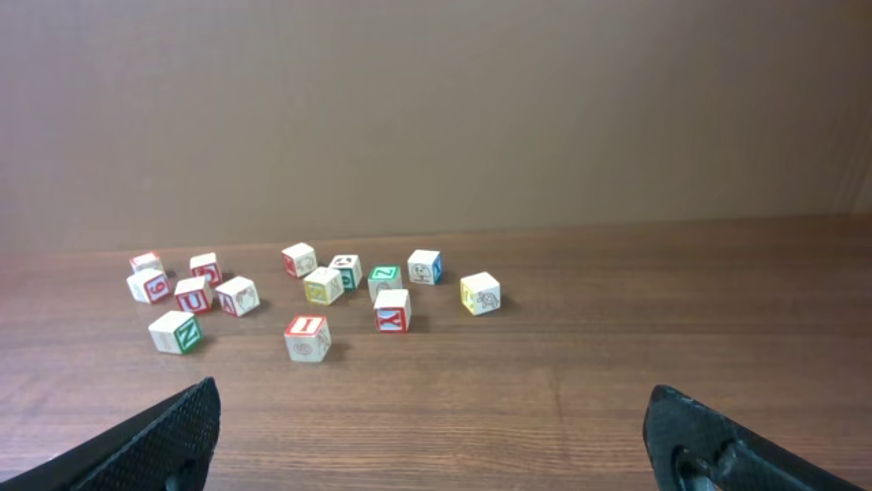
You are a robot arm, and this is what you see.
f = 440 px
Do you know how far the fingertips are from the blue-faced top cube seen at [425, 259]? (in cm)
~40.8 cm.
